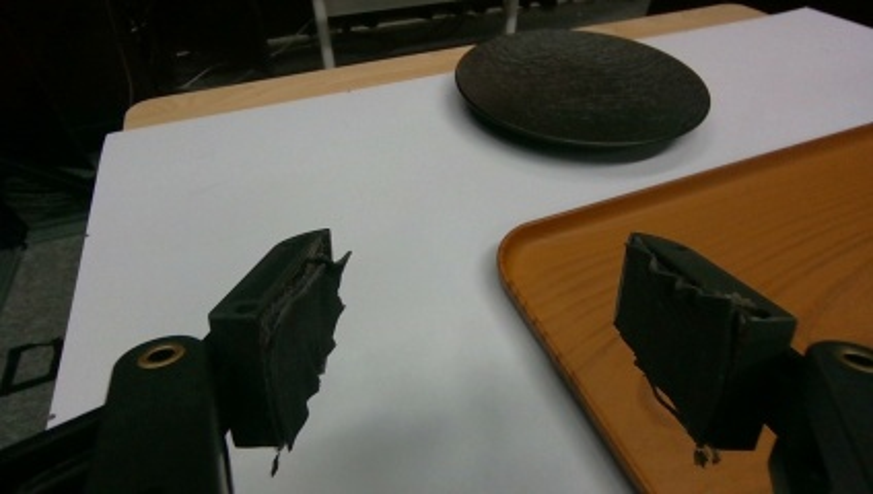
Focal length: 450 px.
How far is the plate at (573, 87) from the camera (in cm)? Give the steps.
Physical size ~ 20.6 cm
Edge pixels: (455, 75), (709, 103)
Apparent size = sqrt((709 - 455)**2 + (103 - 75)**2) = 256 px
Depth = focal length * physical size / apparent size = 450 * 20.6 / 256 = 36.2 cm
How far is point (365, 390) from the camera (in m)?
0.208
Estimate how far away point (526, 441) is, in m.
0.192
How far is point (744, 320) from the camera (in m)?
0.068
